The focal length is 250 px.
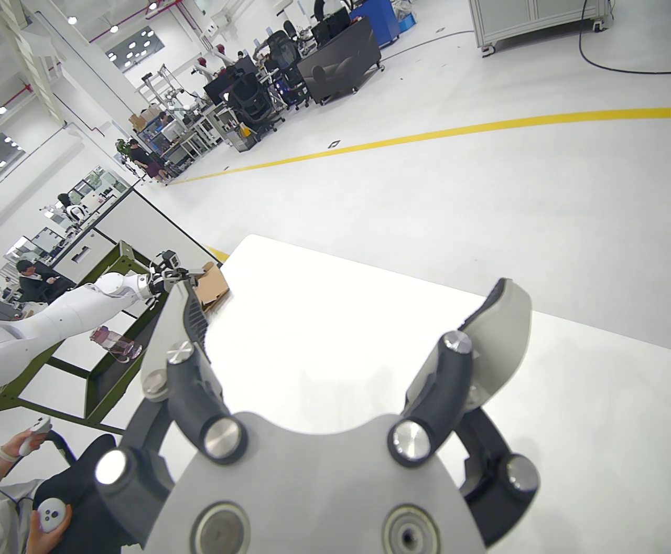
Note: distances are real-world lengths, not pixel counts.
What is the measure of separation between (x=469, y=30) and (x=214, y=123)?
142.06 inches

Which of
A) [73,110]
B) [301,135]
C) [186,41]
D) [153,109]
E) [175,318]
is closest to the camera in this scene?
[175,318]

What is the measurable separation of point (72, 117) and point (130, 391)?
22.922ft

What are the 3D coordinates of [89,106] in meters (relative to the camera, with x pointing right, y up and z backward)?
(-4.827, 3.149, -4.645)

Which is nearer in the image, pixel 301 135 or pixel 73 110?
pixel 301 135

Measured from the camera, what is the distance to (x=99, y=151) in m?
4.98

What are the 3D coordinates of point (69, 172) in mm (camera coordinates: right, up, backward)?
(-5151, 1776, -4630)

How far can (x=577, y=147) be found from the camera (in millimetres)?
1119

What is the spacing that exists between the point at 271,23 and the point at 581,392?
685.1 cm

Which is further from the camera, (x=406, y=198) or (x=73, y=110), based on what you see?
(x=73, y=110)

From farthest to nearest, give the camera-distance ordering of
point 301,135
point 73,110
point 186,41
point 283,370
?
point 186,41 → point 73,110 → point 301,135 → point 283,370

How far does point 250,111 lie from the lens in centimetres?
339.3

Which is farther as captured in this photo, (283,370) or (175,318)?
(283,370)

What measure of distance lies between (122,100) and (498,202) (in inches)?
253.33

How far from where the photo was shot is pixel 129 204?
1.47m

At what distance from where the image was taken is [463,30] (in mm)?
2877

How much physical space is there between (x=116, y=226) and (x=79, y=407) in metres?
1.73

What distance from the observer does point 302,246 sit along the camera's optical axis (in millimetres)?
1696

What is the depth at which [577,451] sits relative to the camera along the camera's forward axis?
0.676 ft

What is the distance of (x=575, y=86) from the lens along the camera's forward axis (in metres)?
1.39

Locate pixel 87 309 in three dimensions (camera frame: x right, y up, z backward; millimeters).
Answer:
(-620, -122, -608)

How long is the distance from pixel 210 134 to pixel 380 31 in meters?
3.29

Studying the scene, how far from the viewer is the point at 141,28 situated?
5.36 meters
